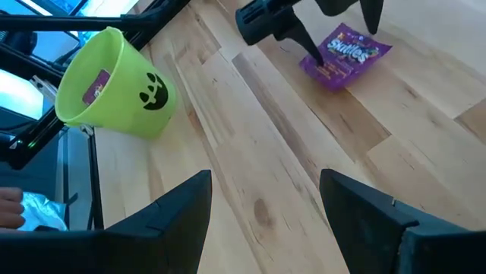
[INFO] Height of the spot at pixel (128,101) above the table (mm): 78
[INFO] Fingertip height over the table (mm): 153
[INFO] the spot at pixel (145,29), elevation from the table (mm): 22
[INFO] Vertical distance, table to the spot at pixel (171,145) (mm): 0
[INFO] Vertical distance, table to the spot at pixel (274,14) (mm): 91
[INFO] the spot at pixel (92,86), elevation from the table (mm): 92
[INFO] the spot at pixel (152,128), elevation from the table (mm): 16
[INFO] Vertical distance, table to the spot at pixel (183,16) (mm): 0
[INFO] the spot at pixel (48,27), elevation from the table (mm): 140
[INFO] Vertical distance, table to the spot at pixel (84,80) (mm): 96
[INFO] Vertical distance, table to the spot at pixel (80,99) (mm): 93
